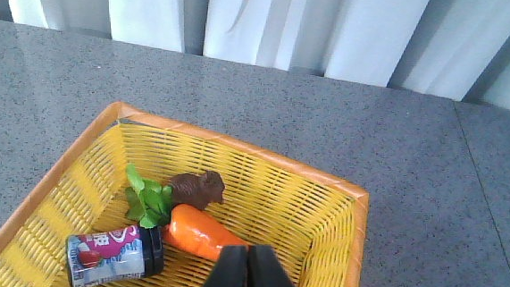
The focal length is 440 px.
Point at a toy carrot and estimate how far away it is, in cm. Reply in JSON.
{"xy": [198, 232], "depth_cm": 40.0}
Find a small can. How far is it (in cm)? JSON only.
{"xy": [110, 257], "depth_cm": 37.5}
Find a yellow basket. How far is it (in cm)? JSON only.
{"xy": [230, 148], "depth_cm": 45.7}
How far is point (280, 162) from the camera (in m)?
0.456
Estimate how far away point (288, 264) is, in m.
0.449
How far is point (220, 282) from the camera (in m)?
0.090
